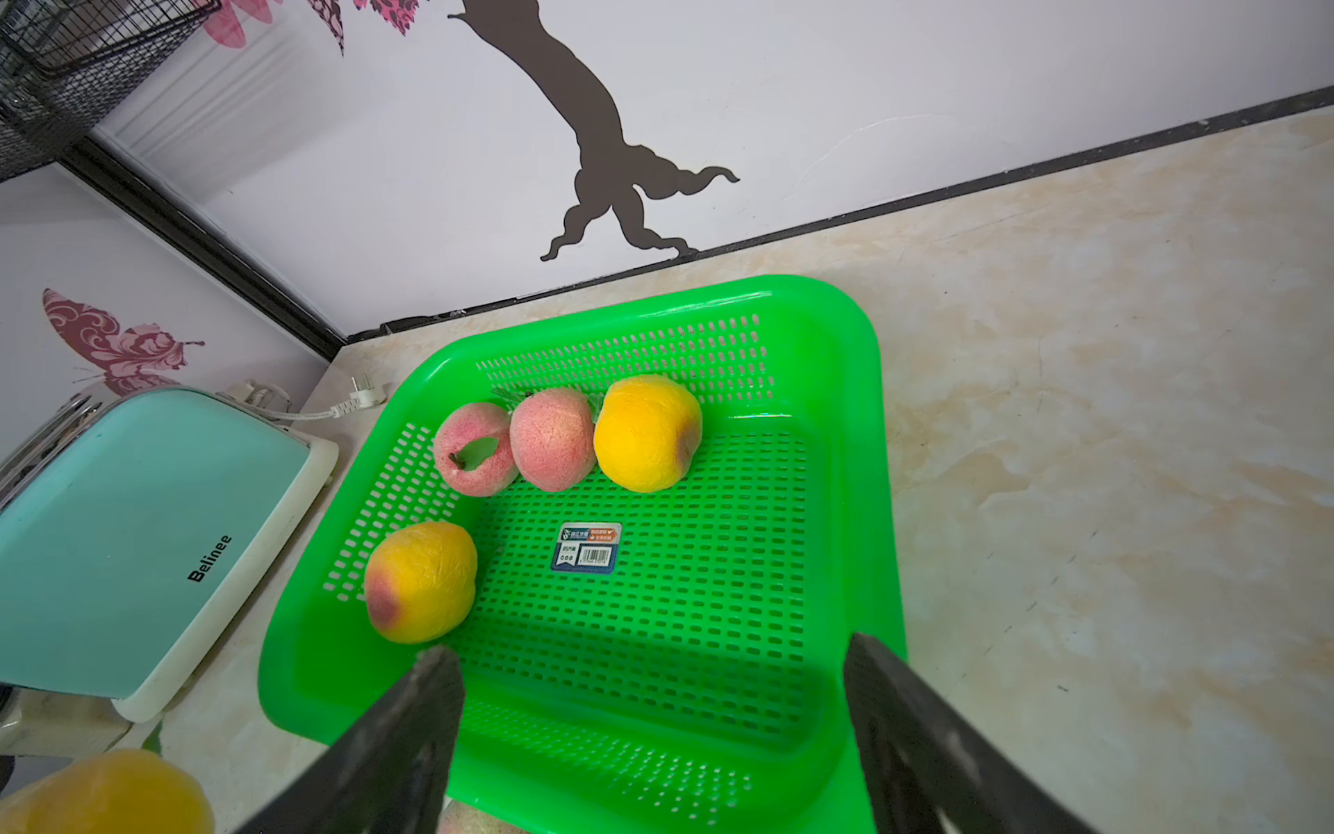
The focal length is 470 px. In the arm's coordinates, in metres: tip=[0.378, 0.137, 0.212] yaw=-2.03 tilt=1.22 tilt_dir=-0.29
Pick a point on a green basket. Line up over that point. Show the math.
Green basket: at (877, 507)
Going straight down, the gripper lands at: (817, 773)
Gap right in the picture ≈ 0.056 m
Gap up in the picture ≈ 0.074 m
Picture right, in the arm's axes = (cos(yaw), sin(yaw)) = (cos(-2.03), sin(-2.03)) = (-0.443, -0.896)
Picture up, in the arm's axes = (-sin(yaw), cos(yaw)) = (0.896, -0.443)
Move = gap right × picture right + gap up × picture up = 0.056 × (-0.443, -0.896) + 0.074 × (0.896, -0.443) = (0.041, -0.083) m
Target = tip + move = (0.378, 0.137) + (0.041, -0.083) = (0.419, 0.054) m
Length of the move = √(0.041² + (-0.083)²) = 0.093 m
Already lined up (within 0.02 m)? 0.093 ≥ 0.02, so no
